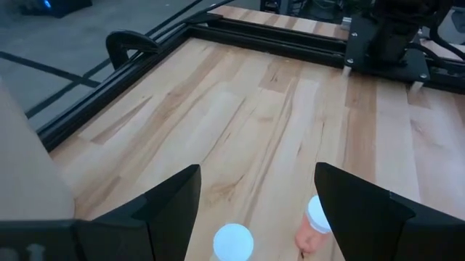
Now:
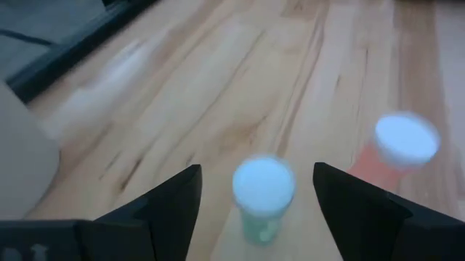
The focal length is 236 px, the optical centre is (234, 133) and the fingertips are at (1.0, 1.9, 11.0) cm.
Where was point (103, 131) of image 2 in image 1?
[111, 184]
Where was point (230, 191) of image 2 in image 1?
[211, 245]
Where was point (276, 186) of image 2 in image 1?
[241, 246]
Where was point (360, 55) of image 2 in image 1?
[318, 127]
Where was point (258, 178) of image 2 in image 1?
[230, 239]
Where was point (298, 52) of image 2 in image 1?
[271, 121]
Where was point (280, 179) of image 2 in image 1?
[244, 241]
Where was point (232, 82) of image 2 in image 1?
[218, 144]
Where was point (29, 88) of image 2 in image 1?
[51, 140]
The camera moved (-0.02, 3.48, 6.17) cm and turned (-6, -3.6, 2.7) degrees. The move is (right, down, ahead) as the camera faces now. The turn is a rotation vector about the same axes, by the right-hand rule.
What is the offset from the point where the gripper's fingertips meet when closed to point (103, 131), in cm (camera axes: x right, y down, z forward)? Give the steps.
Same point in image 1: (111, 184)
Lens distortion: small
Corrected for the turn = (111, 184) rotated by (6, 3.6, -2.7) degrees = (133, 163)
Shift in y = 163 - 131 = 32 px
Pixels from centre = 163 - 133 = 30 px
Depth = (focal length * move down - pixels from centre * move ahead) / shift = (236 * 3.48 - 30 * 6.17) / 32 = (821.28 - 185.1) / 32 = 636.18 / 32 = 19.9 cm
Right of the camera ≈ -11.2 cm
Down from the camera ≈ -0.1 cm
From the fingertips = (right, down, depth) - fingertips = (-11.2, -0.1, 19.9) - (1.0, 1.9, 11.0) = (-12.2, -2.0, 8.9) cm
Is that point where the fingertips would close? no
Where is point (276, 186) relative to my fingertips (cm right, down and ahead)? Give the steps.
Same point in image 1: (241, 246)
Lens distortion: small
Corrected for the turn = (241, 246) rotated by (6, 3.6, -2.7) degrees = (260, 217)
Shift in y = 217 - 186 = 31 px
Pixels from centre = 217 - 133 = 84 px
Depth = (focal length * move down - pixels from centre * move ahead) / shift = (236 * 3.48 - 84 * 6.17) / 31 = (821.28 - 518.28) / 31 = 303 / 31 = 9.8 cm
Right of the camera = (x - centre x) * depth / focal length = (276 - 234) * 9.8 / 236 = 1.7 cm
Down from the camera = (y - centre y) * depth / focal length = (186 - 133) * 9.8 / 236 = 2.2 cm
From the fingertips = (right, down, depth) - fingertips = (1.7, 2.2, 9.8) - (1.0, 1.9, 11.0) = (0.7, 0.3, -1.2) cm
Is that point where the fingertips would close? yes
